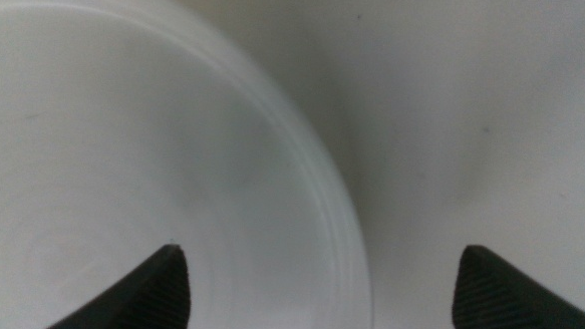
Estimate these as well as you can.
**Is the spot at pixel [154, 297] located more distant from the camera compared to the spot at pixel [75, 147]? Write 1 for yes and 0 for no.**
0

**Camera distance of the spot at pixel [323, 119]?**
13.7 cm, roughly.

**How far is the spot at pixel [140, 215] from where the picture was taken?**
Close to 14.9 cm.

